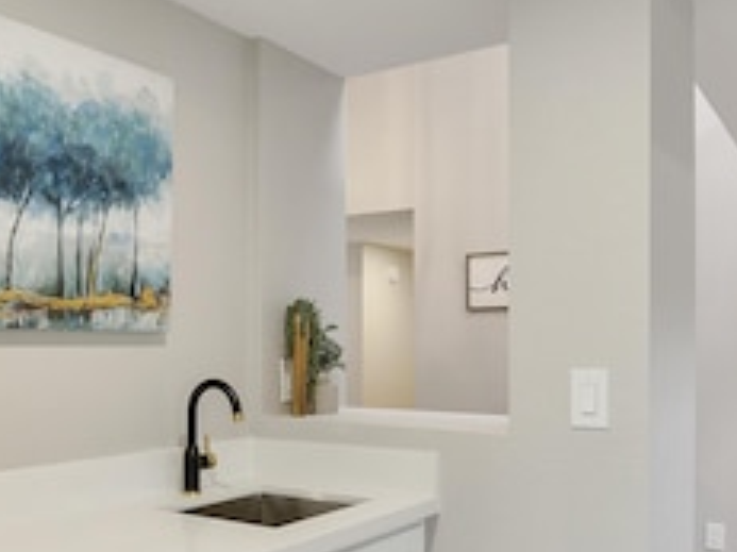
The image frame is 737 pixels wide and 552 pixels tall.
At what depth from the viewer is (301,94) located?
2731 millimetres

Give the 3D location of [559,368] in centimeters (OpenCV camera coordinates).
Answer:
(43, 22, 199)

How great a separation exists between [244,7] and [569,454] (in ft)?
4.71

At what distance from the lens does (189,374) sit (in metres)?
2.29

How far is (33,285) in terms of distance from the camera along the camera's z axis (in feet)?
6.10

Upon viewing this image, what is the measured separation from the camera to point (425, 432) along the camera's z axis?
2.16m

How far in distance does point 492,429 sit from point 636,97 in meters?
0.83

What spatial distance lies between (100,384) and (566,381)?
3.64 ft

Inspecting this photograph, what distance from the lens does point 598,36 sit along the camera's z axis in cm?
201

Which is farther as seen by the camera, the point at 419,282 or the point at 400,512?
the point at 419,282

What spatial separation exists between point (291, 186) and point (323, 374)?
1.92ft

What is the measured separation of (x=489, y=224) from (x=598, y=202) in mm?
3531

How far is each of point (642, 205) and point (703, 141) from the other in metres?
2.96

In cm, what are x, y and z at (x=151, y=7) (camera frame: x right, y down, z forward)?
(-57, -68, 224)

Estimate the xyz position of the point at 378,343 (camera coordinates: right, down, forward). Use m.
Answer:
(0.05, 0.58, 7.08)

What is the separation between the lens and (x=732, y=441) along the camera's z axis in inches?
173

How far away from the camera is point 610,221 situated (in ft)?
6.40

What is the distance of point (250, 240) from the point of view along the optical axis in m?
2.51

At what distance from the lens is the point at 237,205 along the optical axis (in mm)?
2491

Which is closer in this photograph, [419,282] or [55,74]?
[55,74]
